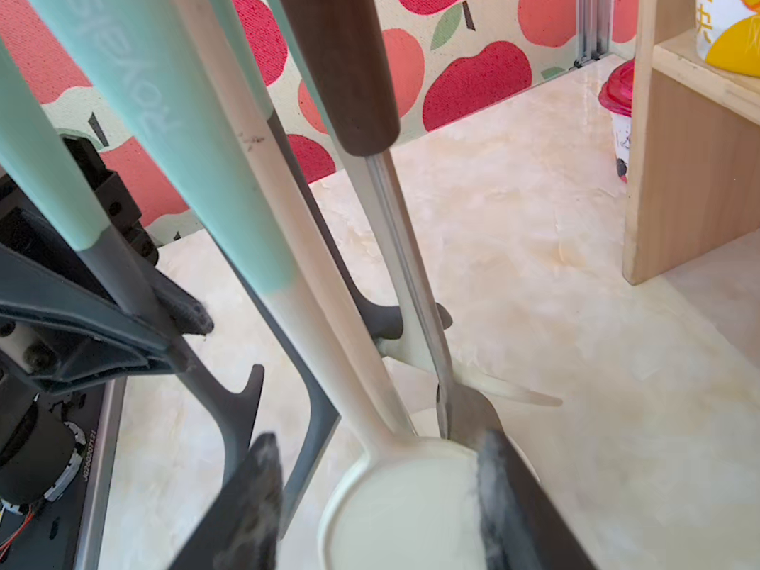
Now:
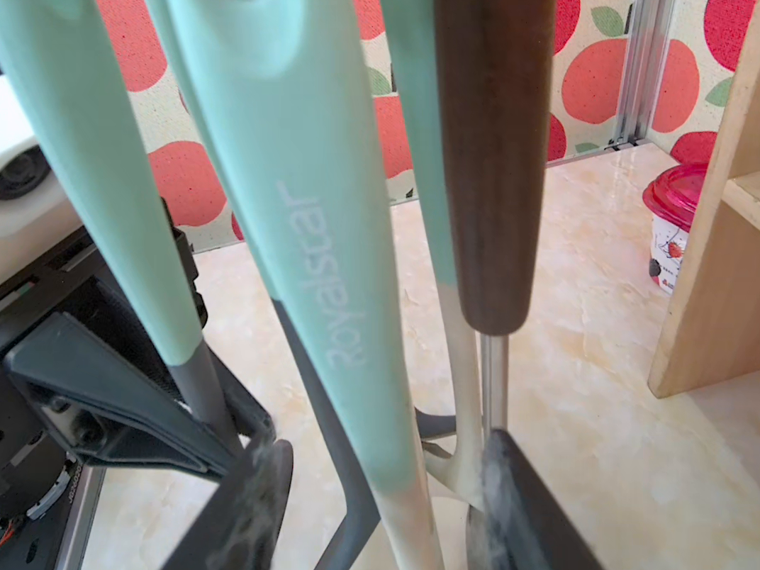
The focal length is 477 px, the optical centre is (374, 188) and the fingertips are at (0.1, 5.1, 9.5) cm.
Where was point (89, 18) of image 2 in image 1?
out of view
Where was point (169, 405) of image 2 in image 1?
[97, 304]
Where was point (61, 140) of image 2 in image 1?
out of view
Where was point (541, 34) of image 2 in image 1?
out of view
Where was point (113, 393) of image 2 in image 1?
[45, 301]
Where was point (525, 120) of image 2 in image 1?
out of view
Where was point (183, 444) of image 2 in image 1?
[118, 336]
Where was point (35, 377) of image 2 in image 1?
out of view
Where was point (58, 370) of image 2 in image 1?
out of view
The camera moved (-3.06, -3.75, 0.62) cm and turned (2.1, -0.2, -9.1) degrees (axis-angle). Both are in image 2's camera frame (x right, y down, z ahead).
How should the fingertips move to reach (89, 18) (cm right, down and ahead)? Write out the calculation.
In image 1: out of view, so can't triangulate
Estimated depth ~ 8.7 cm
Right of the camera ~ -5.2 cm
Down from the camera ~ -2.9 cm
Offset = (right, down, depth) - fingertips = (-5.2, -2.9, 8.7) - (0.1, 5.1, 9.5) = (-5.3, -8.0, -0.8) cm
Between the fingers? no
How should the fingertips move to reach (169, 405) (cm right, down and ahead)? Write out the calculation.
In image 1: (97, 304)
Lens distortion: small
With the camera's turn undone = (97, 304) rotated by (-2.1, 0.2, 9.1) degrees = (81, 277)
Disparity in y = 277 - 405 = -128 px
Pixels from centre = 277 - 188 = 89 px
Depth = (focal length * move down - pixels from centre * move ahead) / disparity = (477 * (-3.75) - 89 * 0.62) / (-128) = (-1788.75 - 55.18) / (-128) = -1843.93 / (-128) = 14.4 cm
Right of the camera ~ -6.3 cm
Down from the camera ~ 6.2 cm
Offset = (right, down, depth) - fingertips = (-6.3, 6.2, 14.4) - (0.1, 5.1, 9.5) = (-6.4, 1.1, 4.9) cm
Between the fingers? no
